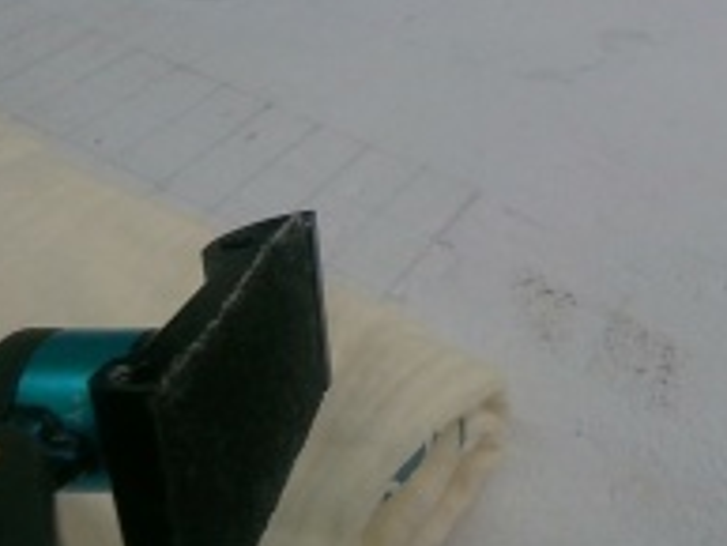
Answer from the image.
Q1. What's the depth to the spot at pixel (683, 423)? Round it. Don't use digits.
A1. eighteen centimetres

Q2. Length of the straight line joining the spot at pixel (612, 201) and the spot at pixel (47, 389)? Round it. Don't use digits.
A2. nineteen centimetres

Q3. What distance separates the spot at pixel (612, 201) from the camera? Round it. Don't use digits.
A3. twenty-four centimetres

